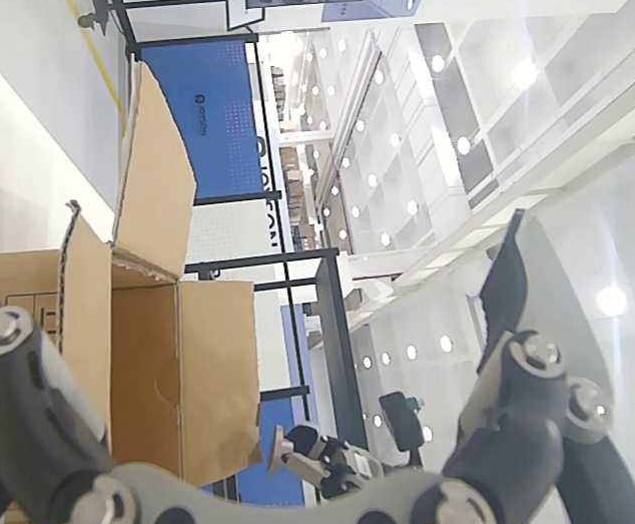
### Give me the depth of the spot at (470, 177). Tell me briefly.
Looking through the camera, the spot at (470, 177) is about 566 centimeters away.

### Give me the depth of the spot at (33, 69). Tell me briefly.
Looking through the camera, the spot at (33, 69) is about 193 centimeters away.

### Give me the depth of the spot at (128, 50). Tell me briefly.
Looking through the camera, the spot at (128, 50) is about 349 centimeters away.

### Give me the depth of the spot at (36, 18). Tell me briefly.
Looking through the camera, the spot at (36, 18) is about 194 centimeters away.

